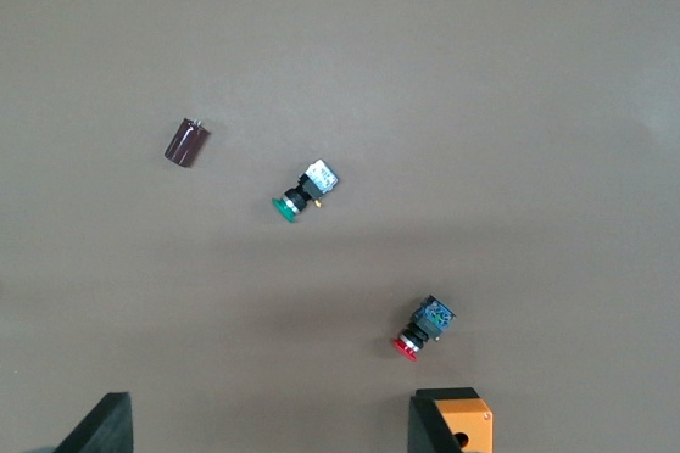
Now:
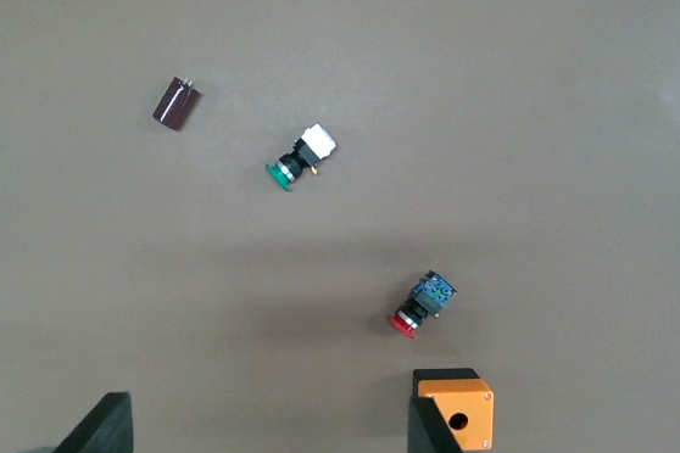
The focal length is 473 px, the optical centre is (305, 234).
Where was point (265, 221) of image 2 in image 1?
[272, 250]
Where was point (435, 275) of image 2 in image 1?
[435, 301]
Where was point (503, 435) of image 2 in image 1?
[503, 451]
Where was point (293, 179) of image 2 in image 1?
[297, 212]
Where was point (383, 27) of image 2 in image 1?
[381, 66]
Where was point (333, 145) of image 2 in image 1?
[335, 180]
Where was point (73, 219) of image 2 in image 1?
[91, 251]
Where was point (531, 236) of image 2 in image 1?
[527, 262]
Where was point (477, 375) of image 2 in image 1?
[477, 395]
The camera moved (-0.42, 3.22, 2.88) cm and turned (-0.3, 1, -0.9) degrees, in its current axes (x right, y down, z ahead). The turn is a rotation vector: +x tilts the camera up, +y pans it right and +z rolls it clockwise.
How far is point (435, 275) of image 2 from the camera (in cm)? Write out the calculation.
Match in image 1: (435, 301)
Lens distortion: small
With the camera's turn undone = (435, 301) rotated by (0.3, -1, 0.9) degrees = (425, 300)
Disparity in y = 300 - 275 = 25 px
Pixels from centre = 300 - 234 = 66 px
Depth = (focal length * move down - pixels from centre * move ahead) / disparity = (473 * 3.22 - 66 * 2.88) / 25 = (1523.06 - 190.08) / 25 = 1332.98 / 25 = 53.3 cm
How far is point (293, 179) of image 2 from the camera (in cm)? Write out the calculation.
Match in image 1: (297, 212)
Lens distortion: small
With the camera's turn undone = (297, 212) rotated by (0.3, -1, 0.9) degrees = (289, 209)
Disparity in y = 209 - 179 = 30 px
Pixels from centre = 209 - 234 = -25 px
Depth = (focal length * move down - pixels from centre * move ahead) / disparity = (473 * 3.22 - (-25) * 2.88) / 30 = (1523.06 - (-72)) / 30 = 1595.06 / 30 = 53.2 cm
